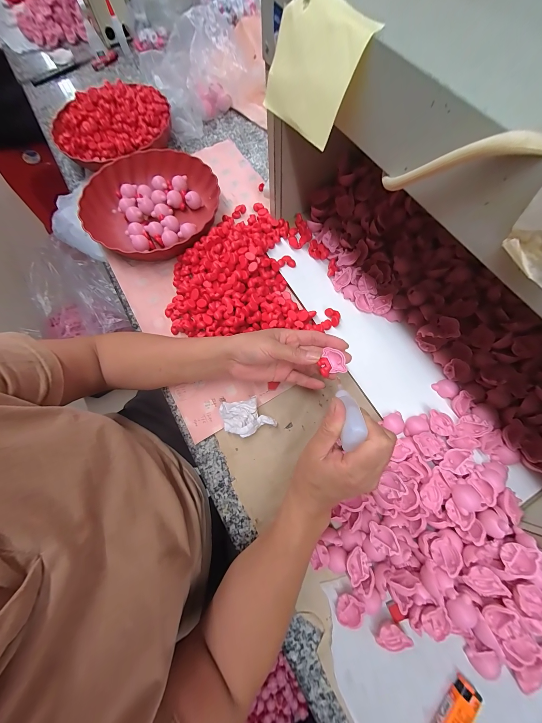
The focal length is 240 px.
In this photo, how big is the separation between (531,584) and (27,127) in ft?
5.92

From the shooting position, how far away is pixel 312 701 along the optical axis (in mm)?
264

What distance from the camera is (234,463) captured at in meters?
0.34

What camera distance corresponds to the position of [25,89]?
0.68 m

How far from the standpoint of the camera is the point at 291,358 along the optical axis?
293 mm

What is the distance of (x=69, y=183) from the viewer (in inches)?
21.17

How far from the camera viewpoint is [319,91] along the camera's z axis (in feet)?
0.63

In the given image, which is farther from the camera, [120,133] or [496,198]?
[120,133]

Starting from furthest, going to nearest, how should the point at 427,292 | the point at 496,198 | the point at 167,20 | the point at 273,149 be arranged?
the point at 167,20
the point at 427,292
the point at 273,149
the point at 496,198

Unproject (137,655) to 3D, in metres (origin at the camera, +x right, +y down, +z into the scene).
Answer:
(-0.098, 0.215, 0.177)

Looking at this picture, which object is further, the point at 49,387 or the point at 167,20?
the point at 167,20

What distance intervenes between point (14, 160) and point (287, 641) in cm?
172.8

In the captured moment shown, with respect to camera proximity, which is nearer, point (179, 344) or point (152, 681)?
point (152, 681)

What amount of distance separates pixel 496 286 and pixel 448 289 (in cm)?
6.7

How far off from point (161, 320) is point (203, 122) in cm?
49.3

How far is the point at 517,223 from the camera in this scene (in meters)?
0.14

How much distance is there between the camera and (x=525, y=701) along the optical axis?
260 millimetres

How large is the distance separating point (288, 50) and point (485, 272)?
374 millimetres

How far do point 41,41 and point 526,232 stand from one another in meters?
1.35

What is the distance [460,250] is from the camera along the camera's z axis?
0.38 m

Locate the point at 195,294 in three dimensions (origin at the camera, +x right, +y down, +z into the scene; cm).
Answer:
(-12.2, -10.7, 38.8)

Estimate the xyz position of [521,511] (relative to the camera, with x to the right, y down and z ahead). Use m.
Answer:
(0.301, 0.180, 0.290)

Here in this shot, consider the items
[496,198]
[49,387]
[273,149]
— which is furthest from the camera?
[273,149]
